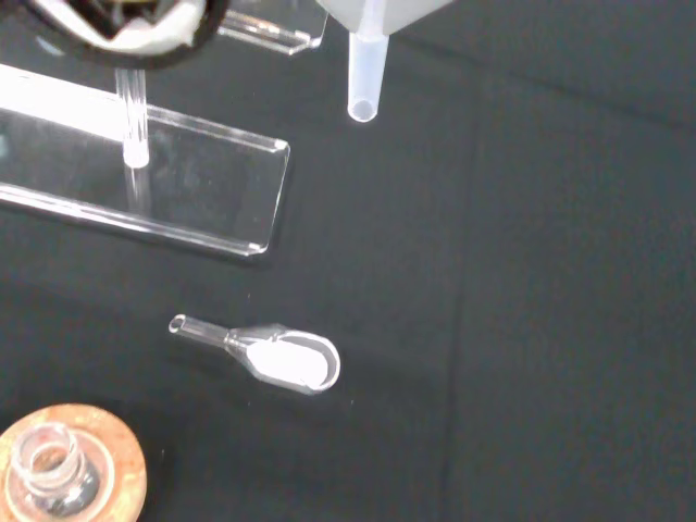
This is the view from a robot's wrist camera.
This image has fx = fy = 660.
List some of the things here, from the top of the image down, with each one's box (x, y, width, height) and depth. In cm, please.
1. clear acrylic stand: [219, 0, 108, 55]; 55.4 cm
2. clear acrylic stand: [0, 64, 289, 193]; 45.4 cm
3. clear glass scoop: [169, 314, 171, 81]; 42.1 cm

